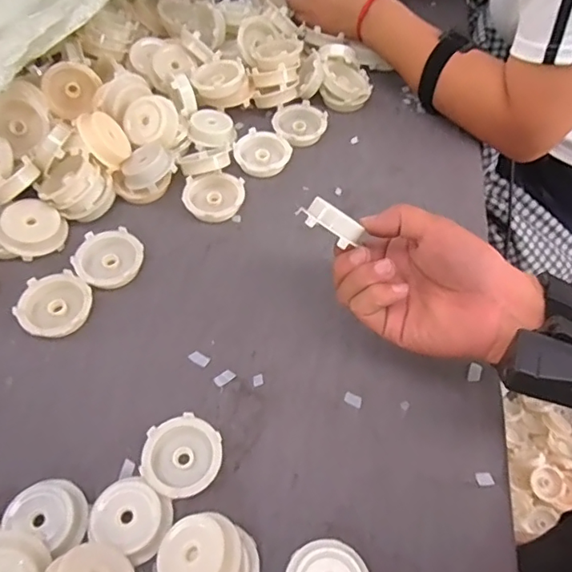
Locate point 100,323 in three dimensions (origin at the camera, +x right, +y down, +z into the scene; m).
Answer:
(-0.156, 0.031, 0.432)

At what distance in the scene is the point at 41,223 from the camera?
460 mm

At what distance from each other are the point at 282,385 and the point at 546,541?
23.2cm

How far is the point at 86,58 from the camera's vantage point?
55.3 cm

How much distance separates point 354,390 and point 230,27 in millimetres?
458

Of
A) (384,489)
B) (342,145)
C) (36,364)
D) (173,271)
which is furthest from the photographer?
(342,145)

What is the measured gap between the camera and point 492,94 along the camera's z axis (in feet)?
1.680

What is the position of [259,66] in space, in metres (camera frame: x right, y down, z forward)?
(-0.029, -0.243, 0.568)

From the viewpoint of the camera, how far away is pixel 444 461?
373mm

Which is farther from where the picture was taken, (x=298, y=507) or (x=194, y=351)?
(x=194, y=351)

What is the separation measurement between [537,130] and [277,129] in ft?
0.866

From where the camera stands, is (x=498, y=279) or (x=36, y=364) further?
(x=36, y=364)

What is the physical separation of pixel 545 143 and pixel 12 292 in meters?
0.533

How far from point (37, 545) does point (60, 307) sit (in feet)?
0.608

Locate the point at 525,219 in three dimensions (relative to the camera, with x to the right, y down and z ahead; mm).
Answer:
(311, -86, 668)

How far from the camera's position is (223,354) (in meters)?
0.416

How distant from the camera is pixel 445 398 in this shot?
1.302 feet

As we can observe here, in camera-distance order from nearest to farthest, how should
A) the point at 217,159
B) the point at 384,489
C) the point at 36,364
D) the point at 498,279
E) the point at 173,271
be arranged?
the point at 498,279, the point at 384,489, the point at 36,364, the point at 173,271, the point at 217,159

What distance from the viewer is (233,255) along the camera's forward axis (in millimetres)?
474

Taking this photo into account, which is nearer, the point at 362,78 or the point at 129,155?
the point at 129,155

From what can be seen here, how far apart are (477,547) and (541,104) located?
0.399m

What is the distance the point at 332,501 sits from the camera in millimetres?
359

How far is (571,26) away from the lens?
1.457ft
